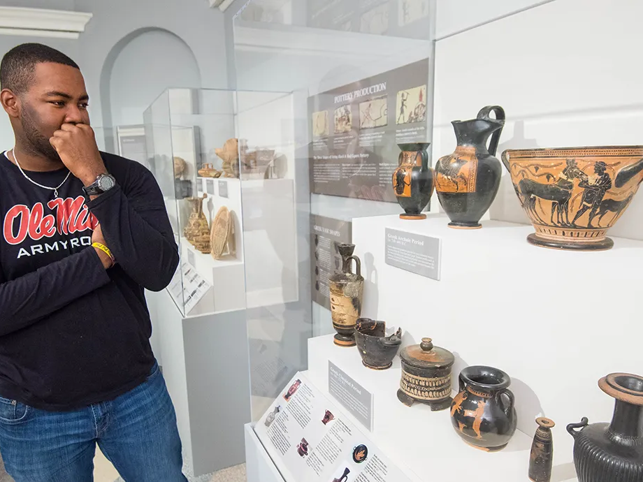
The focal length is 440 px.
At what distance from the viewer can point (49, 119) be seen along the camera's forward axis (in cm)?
100

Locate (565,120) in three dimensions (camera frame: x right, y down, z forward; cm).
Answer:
(57, -28, 106)

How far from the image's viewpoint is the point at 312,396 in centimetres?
140

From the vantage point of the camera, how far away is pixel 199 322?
212 cm

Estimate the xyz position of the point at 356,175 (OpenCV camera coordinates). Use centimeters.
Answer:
(14, -26, 177)

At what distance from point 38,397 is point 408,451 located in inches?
34.0

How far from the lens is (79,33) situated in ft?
12.3

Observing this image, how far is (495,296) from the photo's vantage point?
1010mm

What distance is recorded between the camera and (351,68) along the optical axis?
5.68 ft

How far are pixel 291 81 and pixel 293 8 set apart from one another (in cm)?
30

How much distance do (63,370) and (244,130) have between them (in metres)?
1.30

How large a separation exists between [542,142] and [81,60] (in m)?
4.01

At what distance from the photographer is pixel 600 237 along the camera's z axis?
0.90m

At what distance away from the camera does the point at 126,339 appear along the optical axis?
3.63 feet

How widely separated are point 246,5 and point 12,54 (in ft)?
3.60

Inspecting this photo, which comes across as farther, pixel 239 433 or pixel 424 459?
pixel 239 433

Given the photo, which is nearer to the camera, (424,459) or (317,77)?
(424,459)

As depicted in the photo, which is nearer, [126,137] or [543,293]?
[543,293]

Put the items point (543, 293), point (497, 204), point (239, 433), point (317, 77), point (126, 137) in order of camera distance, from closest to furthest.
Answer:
point (543, 293) → point (497, 204) → point (317, 77) → point (239, 433) → point (126, 137)

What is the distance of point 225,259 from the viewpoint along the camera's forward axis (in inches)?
93.1

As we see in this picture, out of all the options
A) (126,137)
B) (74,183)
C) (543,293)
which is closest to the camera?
(543,293)

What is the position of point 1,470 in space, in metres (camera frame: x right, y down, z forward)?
(-1.54, 1.11, 2.08)

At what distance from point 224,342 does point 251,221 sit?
0.65 meters
